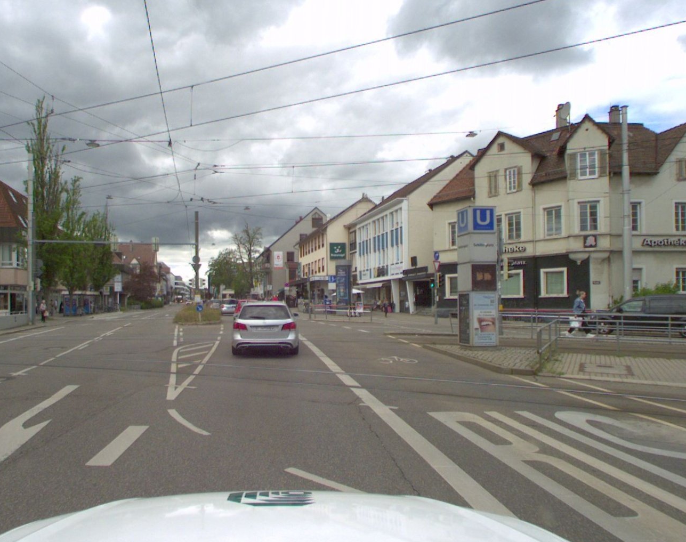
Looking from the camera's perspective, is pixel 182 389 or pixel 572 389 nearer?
pixel 182 389

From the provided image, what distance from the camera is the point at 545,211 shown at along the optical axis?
35.6 m

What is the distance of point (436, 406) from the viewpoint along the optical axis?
25.2 feet

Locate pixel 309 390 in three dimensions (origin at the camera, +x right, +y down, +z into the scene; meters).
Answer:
(-0.62, 2.02, 8.77)

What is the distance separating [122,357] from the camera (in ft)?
44.4

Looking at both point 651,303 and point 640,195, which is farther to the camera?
point 640,195

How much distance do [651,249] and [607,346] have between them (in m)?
20.2

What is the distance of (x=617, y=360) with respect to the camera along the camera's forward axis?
13.5 m

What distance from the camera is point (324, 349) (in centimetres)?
1570

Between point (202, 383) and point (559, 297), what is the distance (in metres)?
29.8

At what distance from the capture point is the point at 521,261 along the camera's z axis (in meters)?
36.2

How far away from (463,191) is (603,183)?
29.5ft

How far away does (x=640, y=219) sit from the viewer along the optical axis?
34422 millimetres

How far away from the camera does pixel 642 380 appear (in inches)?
405

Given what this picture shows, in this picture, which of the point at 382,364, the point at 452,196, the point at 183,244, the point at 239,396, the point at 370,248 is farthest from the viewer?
the point at 370,248

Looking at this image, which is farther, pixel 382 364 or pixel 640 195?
pixel 640 195

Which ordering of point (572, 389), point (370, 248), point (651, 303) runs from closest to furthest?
point (572, 389) < point (651, 303) < point (370, 248)

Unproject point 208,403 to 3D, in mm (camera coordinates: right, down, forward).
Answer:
(-2082, 1980, 7525)

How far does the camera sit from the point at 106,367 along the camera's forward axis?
11.5m

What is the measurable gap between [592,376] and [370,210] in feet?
179

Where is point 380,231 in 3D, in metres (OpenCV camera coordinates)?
(3.24, -3.82, 52.73)

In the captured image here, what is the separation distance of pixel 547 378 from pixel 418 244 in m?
36.8

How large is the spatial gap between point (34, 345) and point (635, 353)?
19311mm
